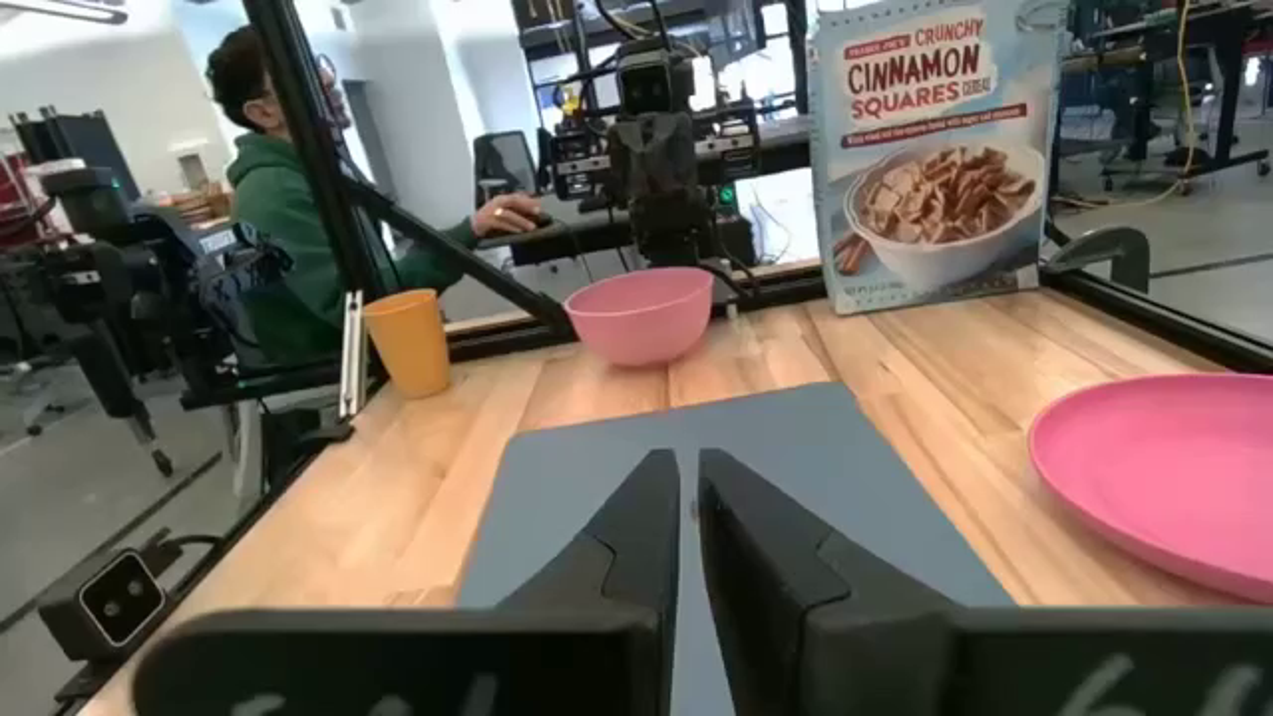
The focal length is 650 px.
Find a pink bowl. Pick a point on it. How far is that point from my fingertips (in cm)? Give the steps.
Where the fingertips would meet: at (694, 474), depth: about 10.9 cm
Pink bowl: at (651, 335), depth: about 60.7 cm
Ahead = object depth - fingertip depth = 60.7 - 10.9 = 49.8 cm
Right of the fingertips: about 0.8 cm
Down from the fingertips: about -4.6 cm
Total distance = sqrt(ahead^2 + right^2 + down^2) = sqrt(49.8^2 + 0.8^2 + (-4.6)^2) = 50.0 cm
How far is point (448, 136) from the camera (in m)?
5.126
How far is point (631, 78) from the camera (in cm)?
56.3
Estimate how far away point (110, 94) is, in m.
3.892
